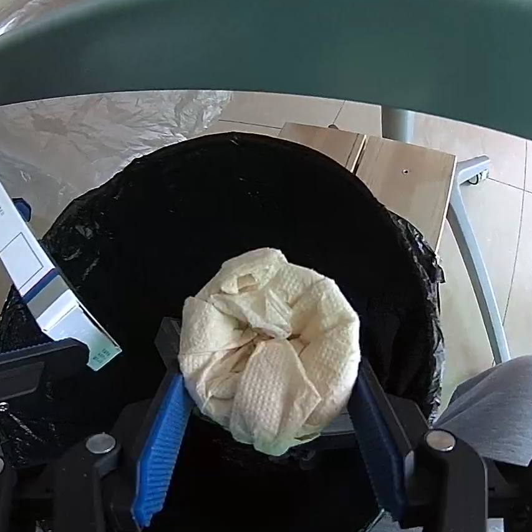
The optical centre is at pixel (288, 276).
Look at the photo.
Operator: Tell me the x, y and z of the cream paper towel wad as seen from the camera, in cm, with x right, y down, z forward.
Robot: [0.0, 1.6, 10.8]
